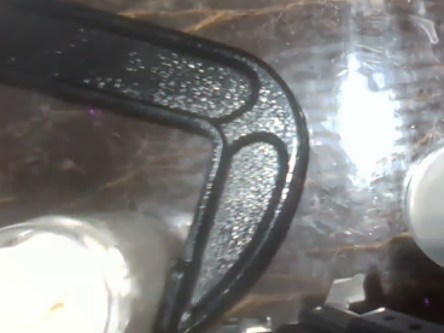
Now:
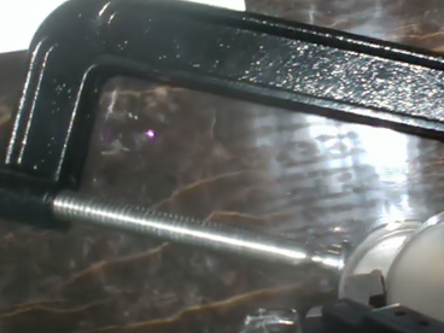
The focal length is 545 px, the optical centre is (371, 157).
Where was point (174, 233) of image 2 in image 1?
out of view
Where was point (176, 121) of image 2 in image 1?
out of view
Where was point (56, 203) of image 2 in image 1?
out of view
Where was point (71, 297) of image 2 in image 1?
out of view
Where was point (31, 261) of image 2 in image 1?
out of view
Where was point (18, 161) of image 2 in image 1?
out of view
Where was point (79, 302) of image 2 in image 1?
out of view
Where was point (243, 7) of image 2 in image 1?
out of view
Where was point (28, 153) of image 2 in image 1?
out of view
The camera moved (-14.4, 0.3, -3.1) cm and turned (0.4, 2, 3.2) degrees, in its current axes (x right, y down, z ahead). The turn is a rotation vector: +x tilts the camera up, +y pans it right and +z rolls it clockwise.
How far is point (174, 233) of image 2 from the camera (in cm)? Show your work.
Same point in image 1: out of view, so can't triangulate
Depth by eye ≈ 28.5 cm
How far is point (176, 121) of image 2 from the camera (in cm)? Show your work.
Same point in image 1: out of view, so can't triangulate
Depth by eye ≈ 30.6 cm
